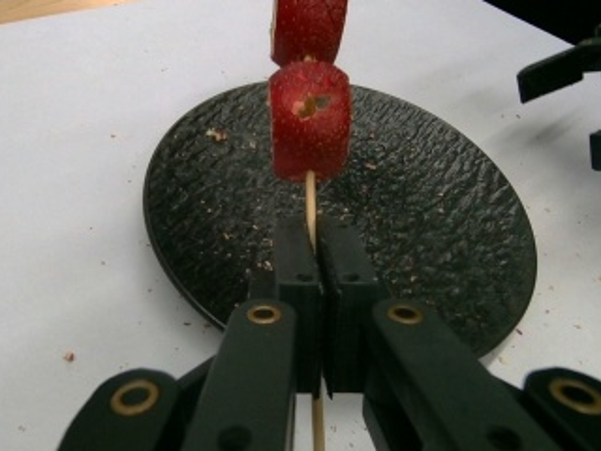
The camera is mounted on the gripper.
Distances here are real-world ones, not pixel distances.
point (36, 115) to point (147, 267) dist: 144 mm
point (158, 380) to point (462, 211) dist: 219 mm
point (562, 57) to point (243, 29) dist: 252 mm
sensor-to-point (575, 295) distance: 235 mm
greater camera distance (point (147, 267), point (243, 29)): point (243, 29)
